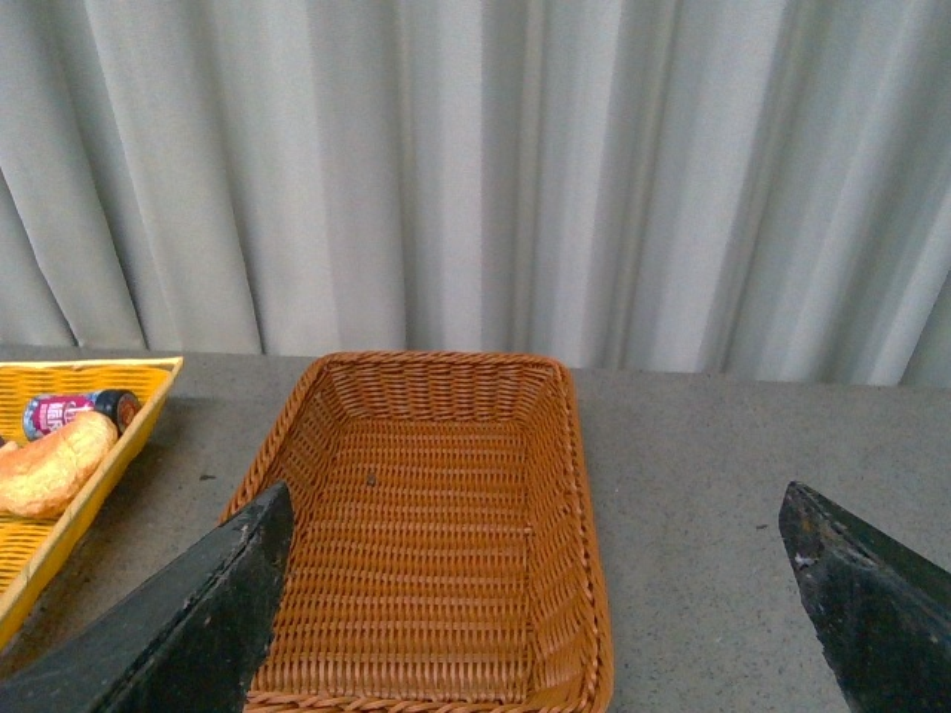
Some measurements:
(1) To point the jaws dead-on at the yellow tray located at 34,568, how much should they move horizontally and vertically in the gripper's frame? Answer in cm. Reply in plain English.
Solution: Needs 28.9 cm to the left and 22.9 cm down to point at the yellow tray.
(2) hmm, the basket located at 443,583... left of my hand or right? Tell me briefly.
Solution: Looks like left.
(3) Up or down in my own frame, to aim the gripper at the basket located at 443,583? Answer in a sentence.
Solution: To aim directly at the basket located at 443,583, the end effector must shift, in its own frame, down.
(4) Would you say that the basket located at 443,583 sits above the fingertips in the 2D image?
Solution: No.
